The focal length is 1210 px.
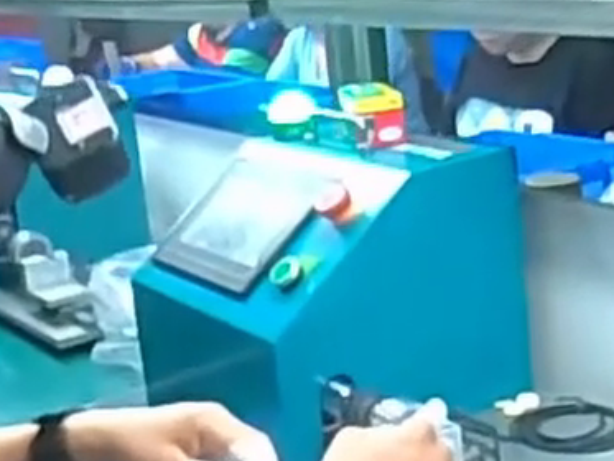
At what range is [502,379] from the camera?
3.956ft

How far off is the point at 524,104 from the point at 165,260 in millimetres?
1272

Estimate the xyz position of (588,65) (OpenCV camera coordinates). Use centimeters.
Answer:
(53.8, -31.6, 227.6)

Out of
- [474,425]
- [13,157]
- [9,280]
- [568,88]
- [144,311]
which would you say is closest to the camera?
[13,157]

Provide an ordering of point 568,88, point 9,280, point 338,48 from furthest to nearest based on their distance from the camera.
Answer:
point 568,88 > point 9,280 > point 338,48

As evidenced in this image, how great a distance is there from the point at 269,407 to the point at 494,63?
1426mm

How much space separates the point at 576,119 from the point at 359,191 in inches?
49.50

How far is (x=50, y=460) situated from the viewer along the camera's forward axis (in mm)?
979

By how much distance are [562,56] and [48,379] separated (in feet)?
4.068

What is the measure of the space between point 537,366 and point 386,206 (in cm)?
24.0

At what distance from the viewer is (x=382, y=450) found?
0.869m

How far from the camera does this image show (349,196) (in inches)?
44.25

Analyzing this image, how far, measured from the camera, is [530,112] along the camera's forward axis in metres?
2.238

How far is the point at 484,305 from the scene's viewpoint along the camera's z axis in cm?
120.0

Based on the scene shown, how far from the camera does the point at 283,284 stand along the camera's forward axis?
1081 mm

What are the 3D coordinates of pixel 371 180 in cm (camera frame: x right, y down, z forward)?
(6.2, -4.8, 116.5)

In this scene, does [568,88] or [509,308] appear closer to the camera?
[509,308]

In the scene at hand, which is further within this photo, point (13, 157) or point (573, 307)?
point (573, 307)

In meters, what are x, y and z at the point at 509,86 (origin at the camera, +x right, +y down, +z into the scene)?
(0.401, -0.285, 2.369)

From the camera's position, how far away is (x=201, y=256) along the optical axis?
1.211 m

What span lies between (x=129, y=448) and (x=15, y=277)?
0.786m

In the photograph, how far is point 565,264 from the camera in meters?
1.143

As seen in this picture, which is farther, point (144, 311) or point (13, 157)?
point (144, 311)
